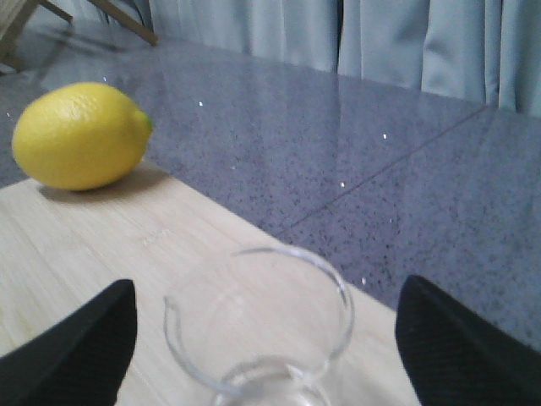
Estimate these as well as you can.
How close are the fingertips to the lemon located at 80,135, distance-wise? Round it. 0.18 m
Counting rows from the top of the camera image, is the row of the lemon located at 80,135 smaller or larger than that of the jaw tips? smaller
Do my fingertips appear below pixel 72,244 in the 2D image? yes
